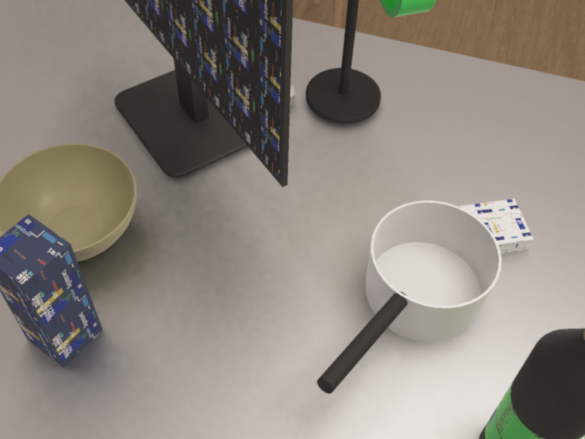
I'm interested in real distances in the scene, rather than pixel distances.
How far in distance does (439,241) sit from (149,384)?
0.454 metres

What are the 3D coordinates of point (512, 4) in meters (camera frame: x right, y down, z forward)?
(0.830, -0.808, 2.751)

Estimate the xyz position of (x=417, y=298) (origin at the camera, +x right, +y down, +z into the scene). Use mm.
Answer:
(174, 109, 1018)

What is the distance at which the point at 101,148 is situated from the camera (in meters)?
1.074

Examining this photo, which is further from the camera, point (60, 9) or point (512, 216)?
point (60, 9)

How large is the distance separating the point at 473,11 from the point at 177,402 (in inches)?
87.35

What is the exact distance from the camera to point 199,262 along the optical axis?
1.050 meters

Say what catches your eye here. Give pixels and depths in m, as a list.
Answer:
- bowl (72, 195): 1.106 m
- monitor (227, 72): 0.955 m
- pot (427, 271): 1.045 m
- box (47, 290): 0.829 m

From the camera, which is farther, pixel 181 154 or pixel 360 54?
pixel 360 54

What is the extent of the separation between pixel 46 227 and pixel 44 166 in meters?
0.281

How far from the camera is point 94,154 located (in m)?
1.086

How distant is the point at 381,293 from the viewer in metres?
0.952

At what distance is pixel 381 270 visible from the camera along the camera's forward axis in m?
1.044

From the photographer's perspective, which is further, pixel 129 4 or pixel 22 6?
pixel 22 6

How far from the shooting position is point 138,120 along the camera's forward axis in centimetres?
120.3

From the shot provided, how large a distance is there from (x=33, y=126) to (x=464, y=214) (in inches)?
27.85

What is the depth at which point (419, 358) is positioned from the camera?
0.967 m

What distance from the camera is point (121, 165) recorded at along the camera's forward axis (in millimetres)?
1068
